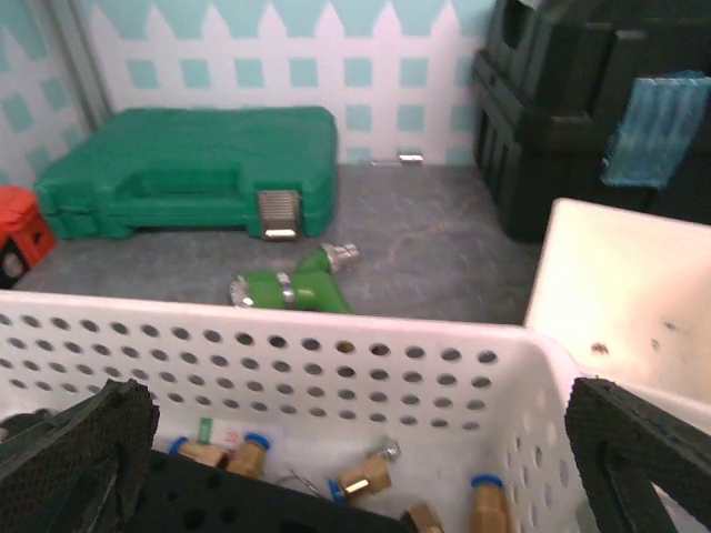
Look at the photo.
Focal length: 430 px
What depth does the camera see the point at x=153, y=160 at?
Estimated at 38.7 cm.
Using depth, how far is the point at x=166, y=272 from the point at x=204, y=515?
Straight line: 22.1 cm.
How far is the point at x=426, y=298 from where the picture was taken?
I'd estimate 31.7 cm.
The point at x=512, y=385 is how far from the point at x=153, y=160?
35.6 cm
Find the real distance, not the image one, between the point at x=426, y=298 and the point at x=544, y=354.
That's roughly 15.2 cm.
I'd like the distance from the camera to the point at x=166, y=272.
Depth: 34.4 cm.
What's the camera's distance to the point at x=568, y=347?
That's 27.1 cm.
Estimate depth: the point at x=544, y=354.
That's 16.7 cm.
